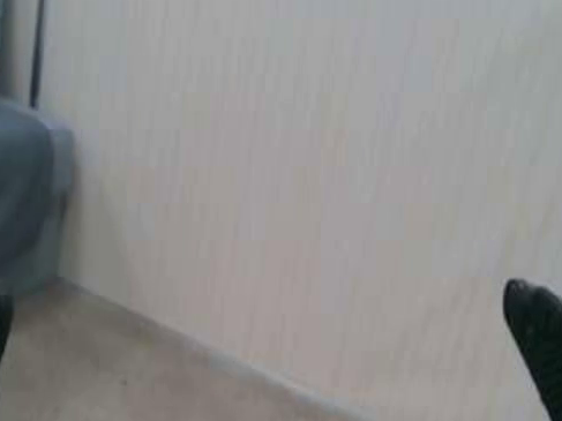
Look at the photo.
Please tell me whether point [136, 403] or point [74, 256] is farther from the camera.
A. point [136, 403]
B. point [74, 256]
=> B
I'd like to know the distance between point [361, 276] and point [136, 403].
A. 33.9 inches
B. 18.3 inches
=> B
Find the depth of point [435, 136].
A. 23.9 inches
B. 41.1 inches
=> B
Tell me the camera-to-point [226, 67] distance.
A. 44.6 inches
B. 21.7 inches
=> A
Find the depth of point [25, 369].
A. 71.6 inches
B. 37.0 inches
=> B
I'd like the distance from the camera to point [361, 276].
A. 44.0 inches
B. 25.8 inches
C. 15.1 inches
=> A
